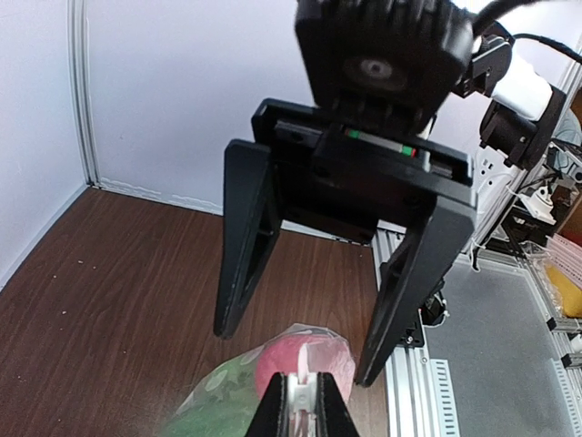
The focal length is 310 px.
Estimate how far from the lens point <180, 35> is.
It's about 47.4cm away.
Estimate how far from the lens point <181, 191> is.
It's about 69.8cm away.
Estimate how far from the lens point <388, 417> is.
It's about 38.9cm away.
